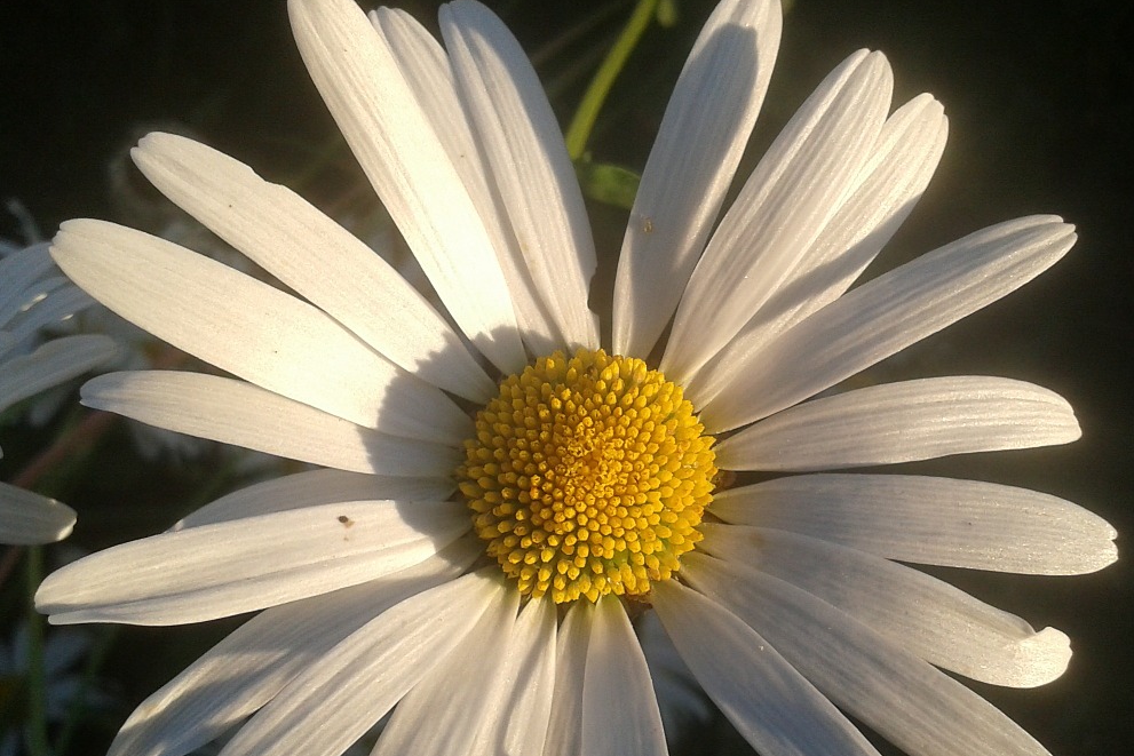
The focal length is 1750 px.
Prompt: How long is the elongated white petal @ column 250, row 562 please?
Response: 2.6cm

Prompt: How much is the width of the disc floret @ column 587, row 477?
Response: 1.7cm

